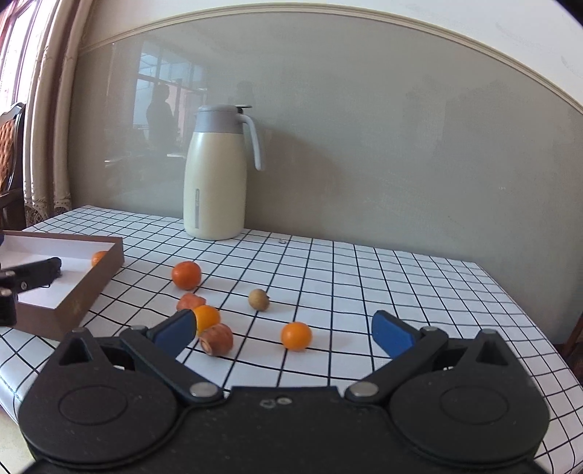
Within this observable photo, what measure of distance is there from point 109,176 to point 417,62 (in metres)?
0.899

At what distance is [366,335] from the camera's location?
0.314 meters

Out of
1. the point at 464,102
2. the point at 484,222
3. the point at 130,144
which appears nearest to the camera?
the point at 464,102

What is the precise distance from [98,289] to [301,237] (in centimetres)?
43.6

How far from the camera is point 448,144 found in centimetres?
51.8

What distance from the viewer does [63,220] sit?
1.853ft

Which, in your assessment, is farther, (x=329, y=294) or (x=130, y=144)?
(x=130, y=144)

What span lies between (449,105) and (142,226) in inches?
30.72

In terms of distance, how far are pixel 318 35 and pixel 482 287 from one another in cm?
66.4

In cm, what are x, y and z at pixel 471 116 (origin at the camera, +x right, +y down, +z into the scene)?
(44.5, -31.5, 48.0)

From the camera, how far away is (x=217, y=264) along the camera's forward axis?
0.453 meters

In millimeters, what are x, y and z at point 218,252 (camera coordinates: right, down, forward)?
(-127, 8, 504)

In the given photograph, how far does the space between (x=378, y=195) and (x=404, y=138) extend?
0.149m

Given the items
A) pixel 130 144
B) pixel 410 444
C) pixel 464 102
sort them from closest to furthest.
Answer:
1. pixel 410 444
2. pixel 464 102
3. pixel 130 144

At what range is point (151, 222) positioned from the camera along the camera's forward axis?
612 mm

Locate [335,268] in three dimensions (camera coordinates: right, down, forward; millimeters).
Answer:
(90, 38, 487)

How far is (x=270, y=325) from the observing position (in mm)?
322

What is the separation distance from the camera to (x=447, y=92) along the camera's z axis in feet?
1.558

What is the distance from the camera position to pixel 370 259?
1.796 ft

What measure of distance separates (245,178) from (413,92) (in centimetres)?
43.4

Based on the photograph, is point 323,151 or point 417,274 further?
point 323,151

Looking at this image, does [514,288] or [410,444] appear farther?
[514,288]

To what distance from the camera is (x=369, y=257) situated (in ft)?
1.812
